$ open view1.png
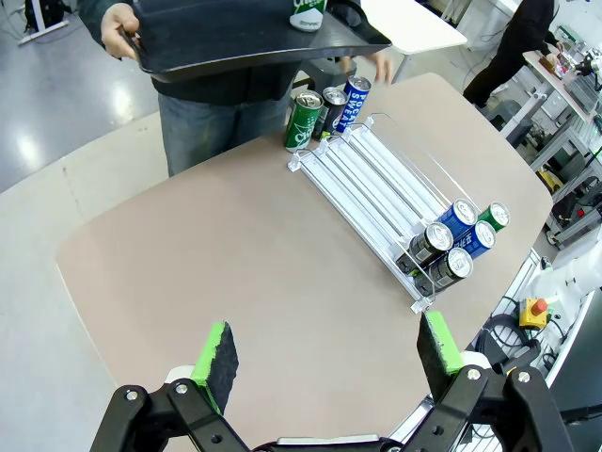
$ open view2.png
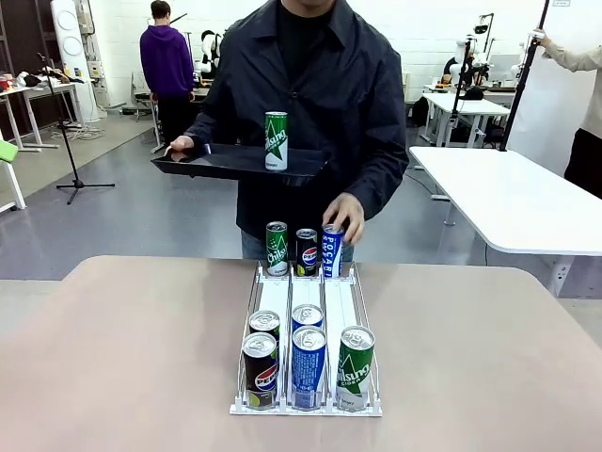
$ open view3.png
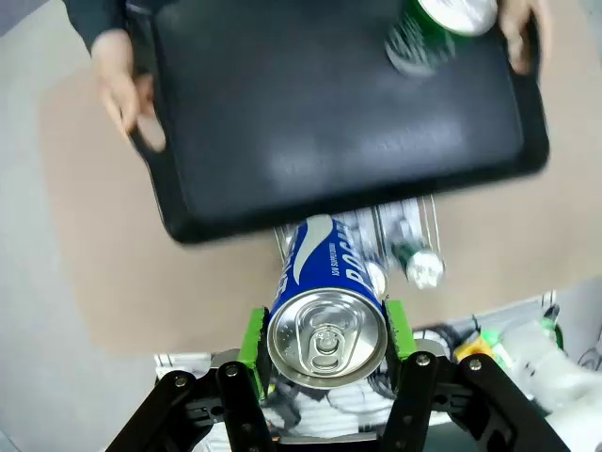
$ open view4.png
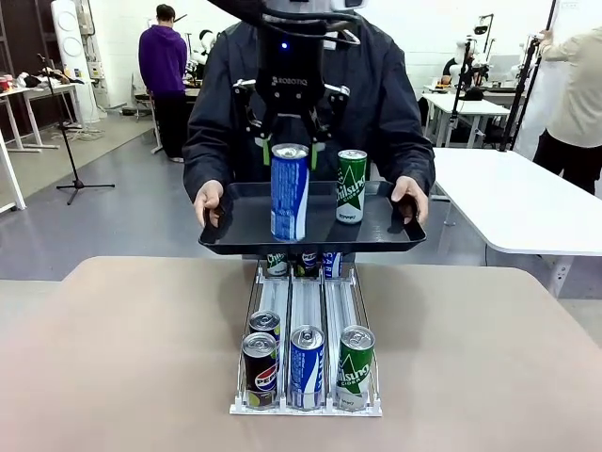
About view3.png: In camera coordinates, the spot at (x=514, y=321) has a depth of 70.0 centimeters.
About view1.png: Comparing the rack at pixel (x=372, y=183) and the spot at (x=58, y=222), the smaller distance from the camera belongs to the rack at pixel (x=372, y=183).
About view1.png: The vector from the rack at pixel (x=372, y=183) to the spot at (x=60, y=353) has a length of 135.2 centimeters.
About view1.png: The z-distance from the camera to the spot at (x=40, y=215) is 133.2 centimeters.
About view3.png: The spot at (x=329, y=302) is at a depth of 13.0 centimeters.
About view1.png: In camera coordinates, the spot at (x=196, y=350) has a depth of 48.1 centimeters.
